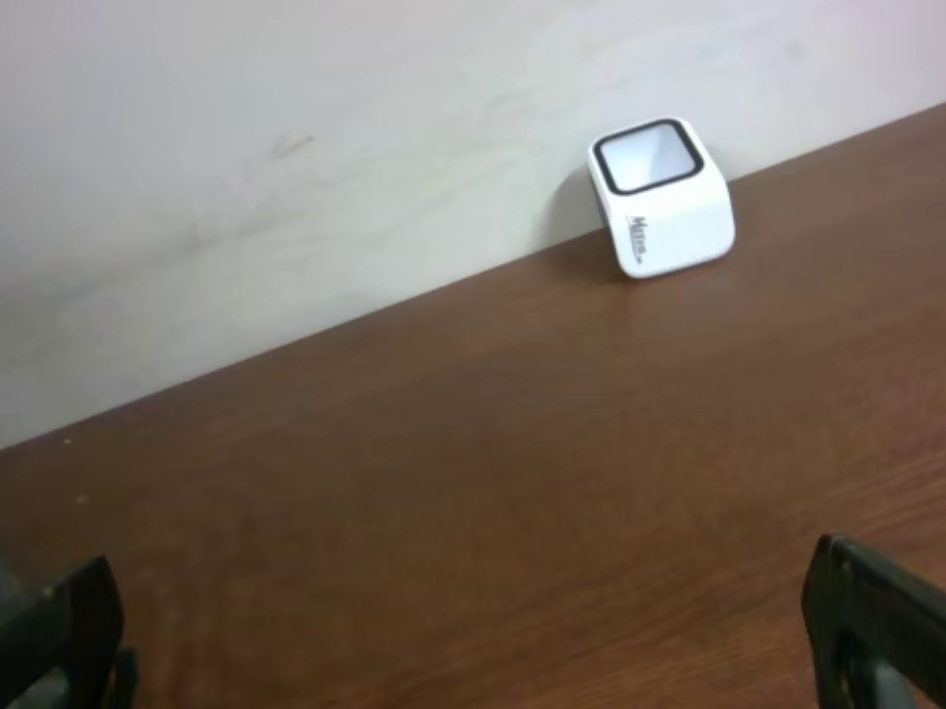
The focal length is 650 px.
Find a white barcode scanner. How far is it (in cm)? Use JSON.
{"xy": [662, 197], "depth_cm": 48.6}
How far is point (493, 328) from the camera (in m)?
0.524
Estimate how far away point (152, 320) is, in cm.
62.9
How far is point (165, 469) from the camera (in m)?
0.505
